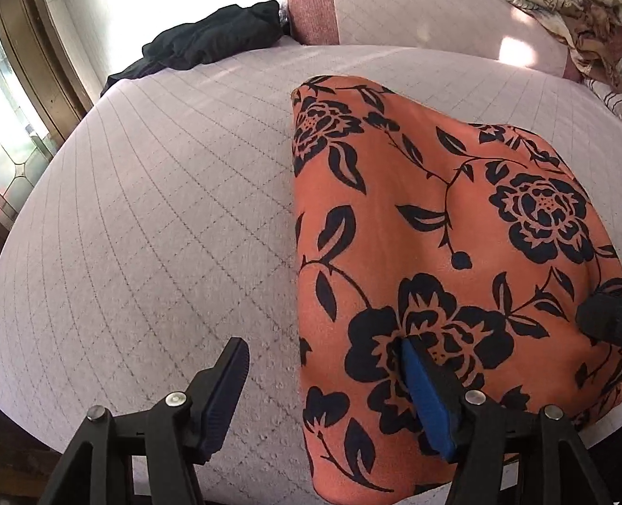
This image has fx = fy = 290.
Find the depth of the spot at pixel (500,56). 462 mm.
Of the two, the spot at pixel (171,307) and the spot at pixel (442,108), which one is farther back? The spot at pixel (442,108).
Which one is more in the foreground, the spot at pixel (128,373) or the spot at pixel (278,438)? The spot at pixel (278,438).
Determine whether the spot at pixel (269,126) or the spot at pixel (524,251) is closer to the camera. The spot at pixel (524,251).
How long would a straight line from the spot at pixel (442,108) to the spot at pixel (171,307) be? 363 mm.
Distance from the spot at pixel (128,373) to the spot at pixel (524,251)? 268 mm.
